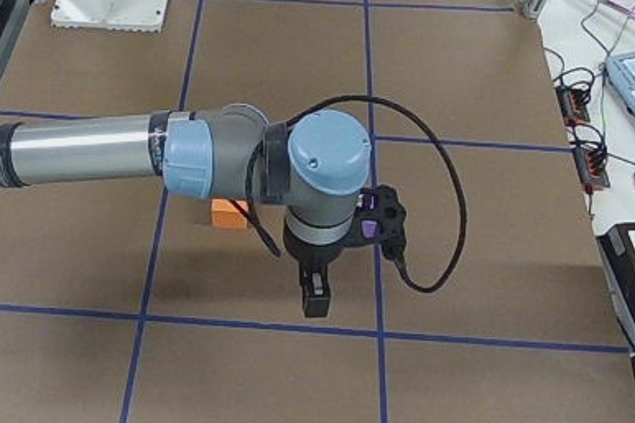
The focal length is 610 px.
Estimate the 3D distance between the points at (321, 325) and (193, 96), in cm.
55.1
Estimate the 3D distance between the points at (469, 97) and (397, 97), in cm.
15.4
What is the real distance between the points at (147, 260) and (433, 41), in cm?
81.1
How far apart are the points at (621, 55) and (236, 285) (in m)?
1.119
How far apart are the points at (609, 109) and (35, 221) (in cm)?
128.0
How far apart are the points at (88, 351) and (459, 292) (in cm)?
63.3
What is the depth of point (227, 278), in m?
1.059
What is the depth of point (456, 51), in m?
1.376
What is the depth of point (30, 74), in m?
1.332
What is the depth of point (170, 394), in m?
0.953
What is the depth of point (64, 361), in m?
0.980
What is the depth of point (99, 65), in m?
1.347
